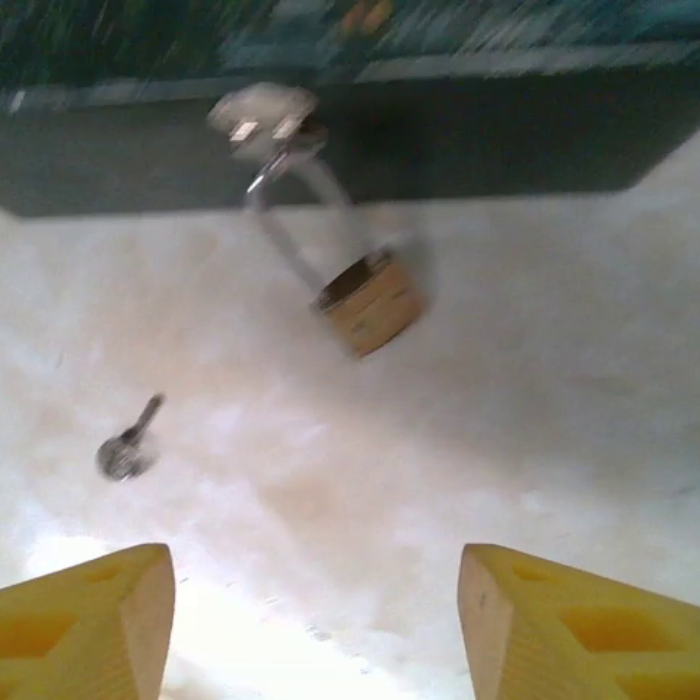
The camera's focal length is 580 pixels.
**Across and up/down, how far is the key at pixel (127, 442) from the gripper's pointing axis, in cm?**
6.8 cm to the left, 4.7 cm down.

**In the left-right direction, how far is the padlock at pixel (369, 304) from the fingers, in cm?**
1.7 cm to the right.

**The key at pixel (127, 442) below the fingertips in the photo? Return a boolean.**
False.

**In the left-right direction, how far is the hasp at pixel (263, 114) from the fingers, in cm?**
1.2 cm to the left.

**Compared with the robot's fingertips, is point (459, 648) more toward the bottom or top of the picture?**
Bottom.

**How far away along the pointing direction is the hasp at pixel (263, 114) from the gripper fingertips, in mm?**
75 mm.

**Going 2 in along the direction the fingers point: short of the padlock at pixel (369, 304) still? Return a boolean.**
True

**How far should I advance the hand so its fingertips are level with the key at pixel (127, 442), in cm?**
10.6 cm.

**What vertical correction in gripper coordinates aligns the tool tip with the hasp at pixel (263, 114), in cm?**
6.5 cm up.

